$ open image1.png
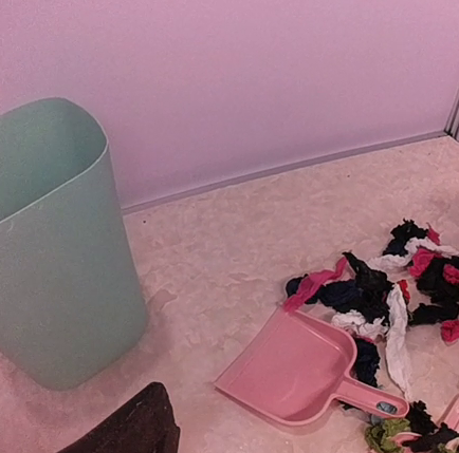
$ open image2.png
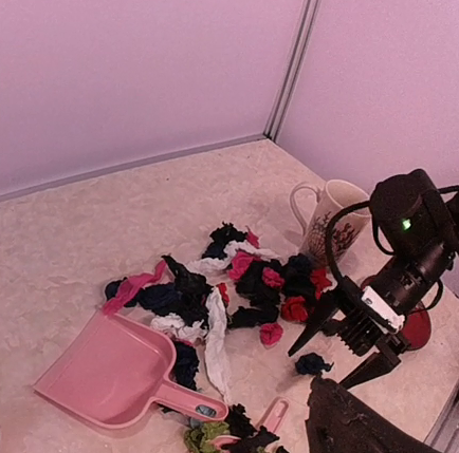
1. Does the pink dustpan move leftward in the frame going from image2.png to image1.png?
No.
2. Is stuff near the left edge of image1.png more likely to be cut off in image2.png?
Yes.
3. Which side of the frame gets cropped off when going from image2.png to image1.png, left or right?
Right.
